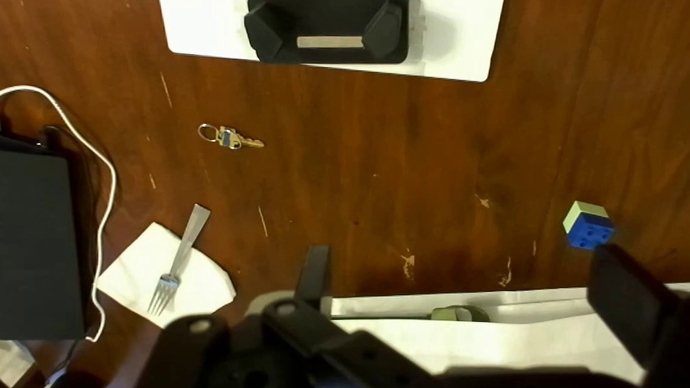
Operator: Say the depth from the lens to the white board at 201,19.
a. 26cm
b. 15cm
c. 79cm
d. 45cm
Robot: d. 45cm
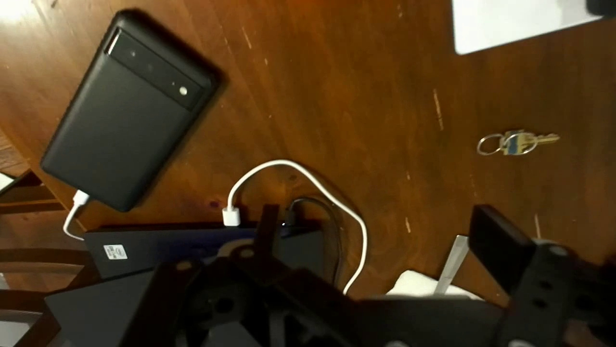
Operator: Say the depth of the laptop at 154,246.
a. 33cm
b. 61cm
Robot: a. 33cm
